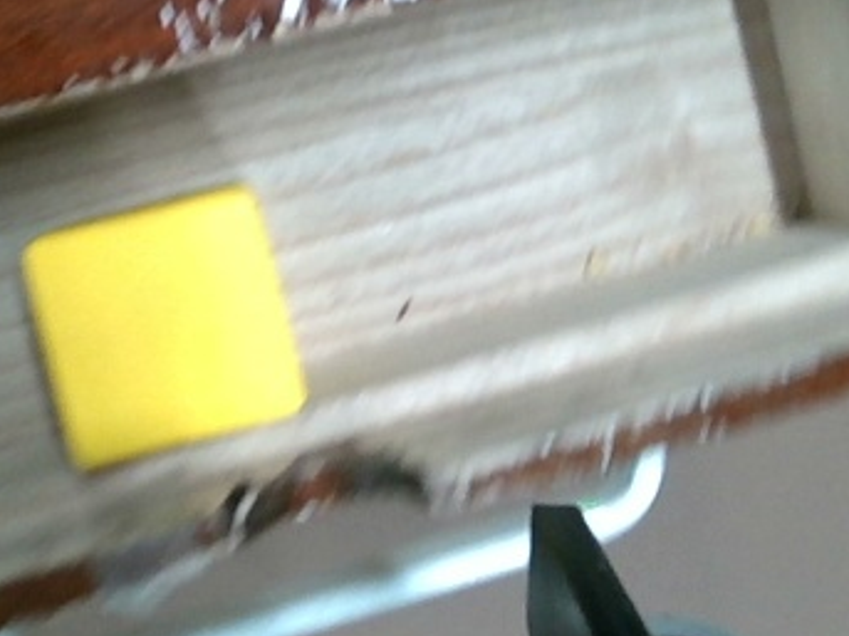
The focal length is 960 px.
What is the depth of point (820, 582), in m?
0.388
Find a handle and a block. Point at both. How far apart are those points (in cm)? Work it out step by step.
Handle: at (342, 612), depth ~ 23.0 cm
Block: at (167, 325), depth ~ 20.2 cm
Offset across the image ~ 8.3 cm
Depth offset = 23.0 - 20.2 = 2.8 cm
Total distance = sqrt(offset across the image**2 + depth offset**2) = sqrt(8.3**2 + 2.8**2) = 8.8 cm
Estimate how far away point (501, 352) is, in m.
0.227
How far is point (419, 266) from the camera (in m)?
0.258
